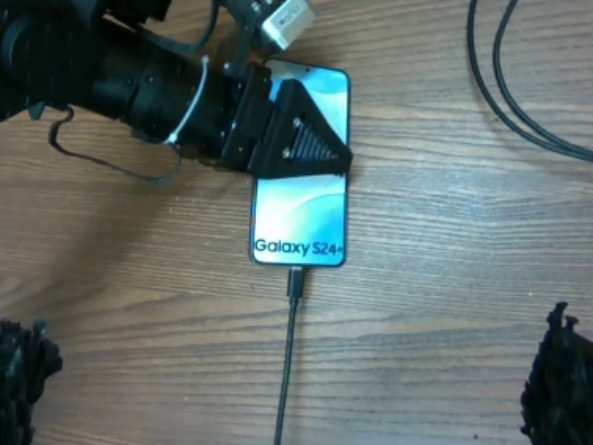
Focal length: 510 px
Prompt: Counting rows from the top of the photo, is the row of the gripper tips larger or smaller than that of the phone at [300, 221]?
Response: Larger

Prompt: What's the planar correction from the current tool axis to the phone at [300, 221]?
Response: 0.5 cm right, 13.6 cm down

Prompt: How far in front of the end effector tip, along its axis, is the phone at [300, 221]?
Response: Approx. 27.5 cm

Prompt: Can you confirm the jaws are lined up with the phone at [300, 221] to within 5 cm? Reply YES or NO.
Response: NO

